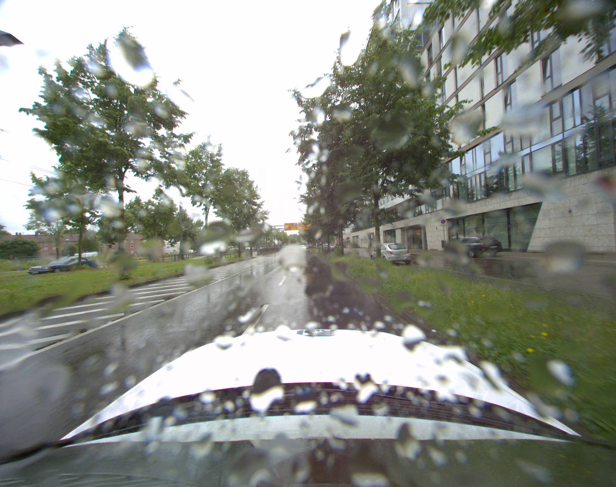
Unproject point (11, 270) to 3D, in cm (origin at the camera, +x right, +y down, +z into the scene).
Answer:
(-4216, 389, 3233)

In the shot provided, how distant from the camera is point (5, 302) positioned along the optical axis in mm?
6087

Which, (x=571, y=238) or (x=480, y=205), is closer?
(x=571, y=238)

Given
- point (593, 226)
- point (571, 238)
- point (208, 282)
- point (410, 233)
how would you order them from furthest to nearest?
point (410, 233) → point (571, 238) → point (593, 226) → point (208, 282)

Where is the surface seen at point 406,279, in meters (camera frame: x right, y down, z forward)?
(2.92, 1.13, 7.13)

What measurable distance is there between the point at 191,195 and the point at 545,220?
2593 cm

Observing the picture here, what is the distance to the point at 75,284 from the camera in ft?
35.2

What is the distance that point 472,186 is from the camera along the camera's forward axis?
22.4 m

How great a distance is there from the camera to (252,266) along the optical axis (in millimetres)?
18344

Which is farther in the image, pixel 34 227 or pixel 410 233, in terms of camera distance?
pixel 410 233

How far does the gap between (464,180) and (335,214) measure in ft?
49.1

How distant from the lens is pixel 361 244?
64.8 m

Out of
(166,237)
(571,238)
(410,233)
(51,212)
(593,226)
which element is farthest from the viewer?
(166,237)

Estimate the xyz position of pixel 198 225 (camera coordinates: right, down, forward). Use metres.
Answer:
(-34.14, -4.96, 69.04)

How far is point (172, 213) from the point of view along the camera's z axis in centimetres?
2991

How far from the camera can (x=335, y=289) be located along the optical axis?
25.1ft

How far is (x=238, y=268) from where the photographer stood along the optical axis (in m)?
17.6

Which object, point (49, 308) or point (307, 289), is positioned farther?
point (307, 289)

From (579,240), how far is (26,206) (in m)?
39.7

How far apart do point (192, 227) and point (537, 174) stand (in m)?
63.7

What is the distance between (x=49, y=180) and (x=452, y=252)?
110ft

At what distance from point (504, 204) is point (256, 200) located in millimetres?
25155

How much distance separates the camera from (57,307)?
6433mm
